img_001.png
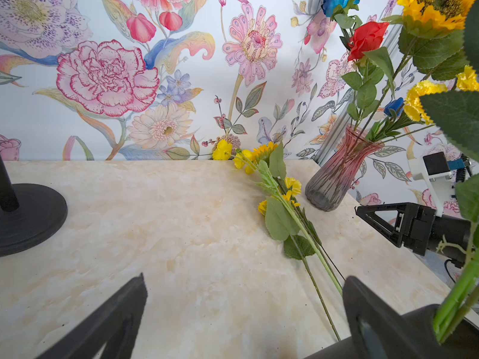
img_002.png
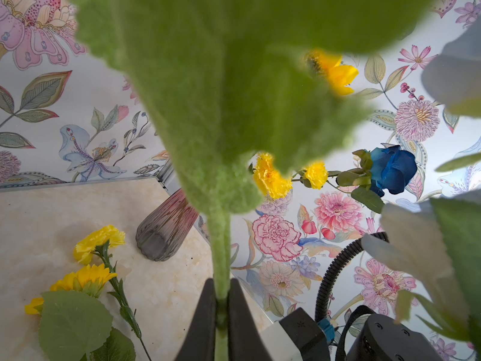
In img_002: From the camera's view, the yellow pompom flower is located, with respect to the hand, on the left.
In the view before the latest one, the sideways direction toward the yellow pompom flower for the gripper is right.
